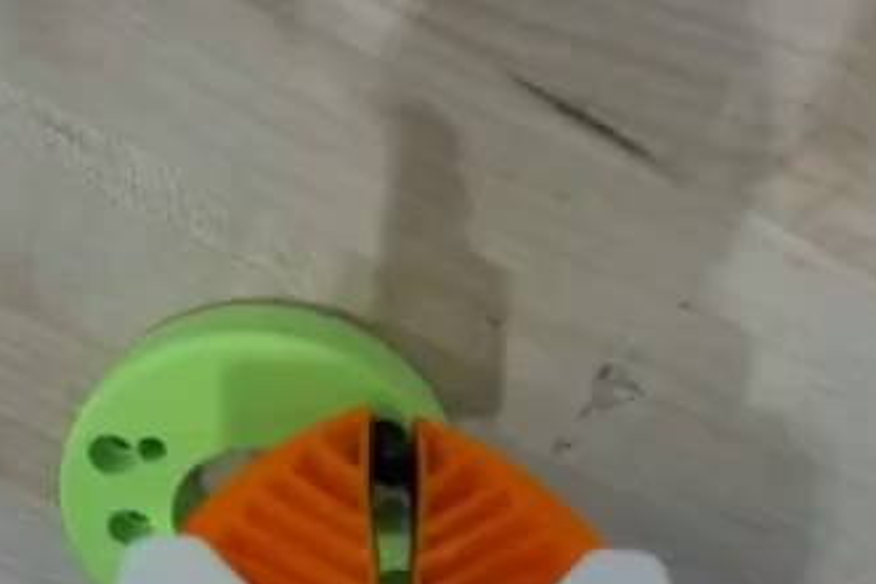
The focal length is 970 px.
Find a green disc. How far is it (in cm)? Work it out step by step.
Location: (242, 370)
Endpoints: (62, 496), (370, 335)
Apparent size = √((370 - 62)² + (496 - 335)²) = 348 px
Actual size ≈ 7.6 cm
Distance = focal length · actual size / apparent size = 970 · 7.6 / 348 = 21.2 cm
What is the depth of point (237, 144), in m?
0.192
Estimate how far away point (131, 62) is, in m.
0.185
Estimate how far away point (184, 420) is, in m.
0.201
